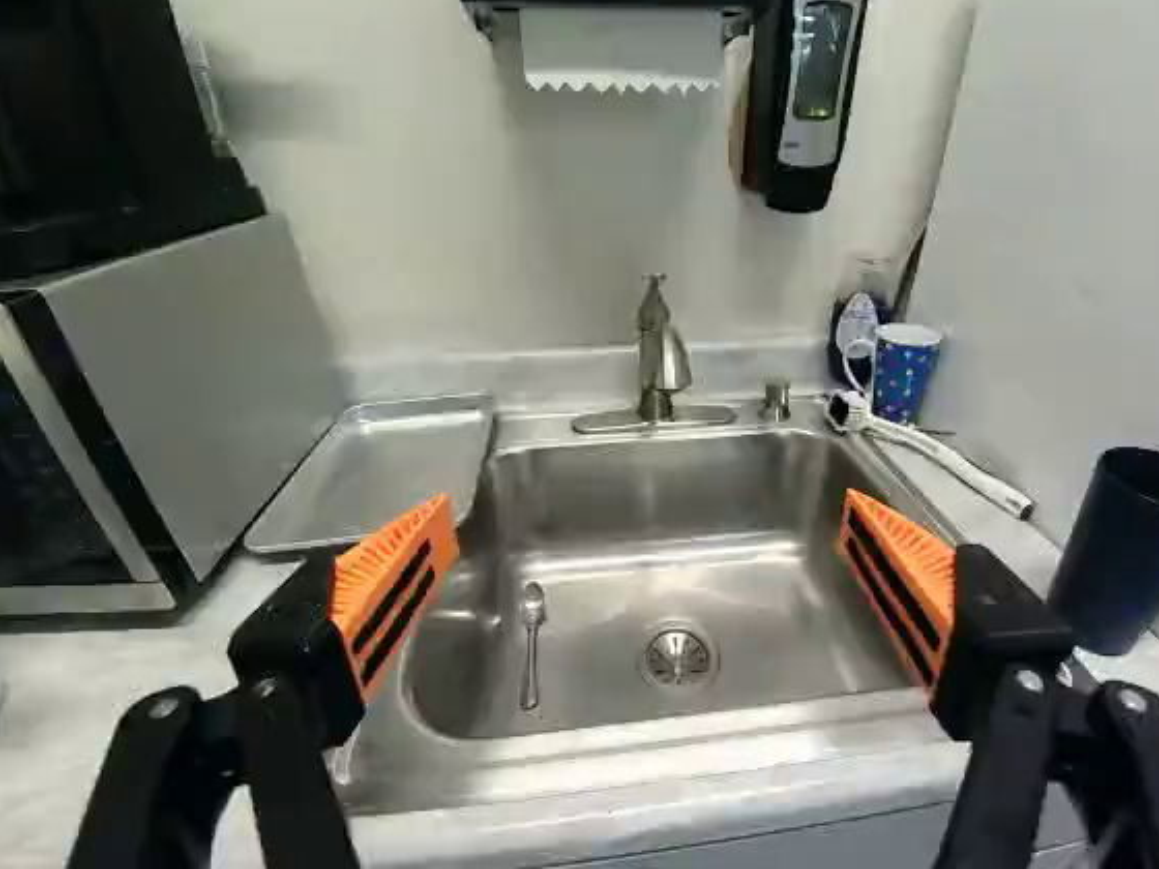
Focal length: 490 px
### If you numbered the faucet and the blue dotted cup at pixel (x=907, y=346) from right to left, which would get number 1: the faucet or the blue dotted cup at pixel (x=907, y=346)?
the blue dotted cup

### If a scanner bar swept this photo starting at its right side, which would it pass over sooner, the faucet or the blue dotted cup at pixel (x=907, y=346)?
the blue dotted cup

### Would the dark cup at pixel (x=1155, y=507) lead if the dark cup at pixel (x=1155, y=507) and the blue dotted cup at pixel (x=907, y=346) got reeled in toward the camera together?
yes

### Which way should the camera turn, right or left, for the dark cup at pixel (x=1155, y=507) to still be visible after whatever is at the centre of the current view has left the frame?
right

### If you stood opposite the camera facing the lens, which side is the metal tray at pixel (x=398, y=454) on, right or left?
right

### After a quarter turn clockwise of the image, which of the blue dotted cup at pixel (x=907, y=346) or the dark cup at pixel (x=1155, y=507) lies closer to the right edge?
the blue dotted cup

